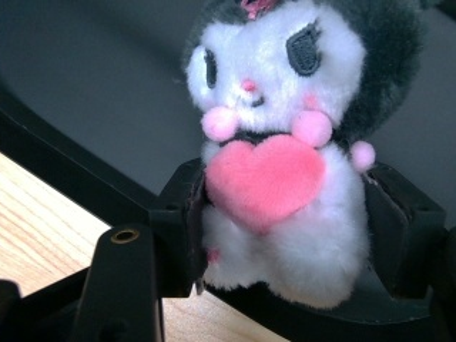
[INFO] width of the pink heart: 1.1 in.
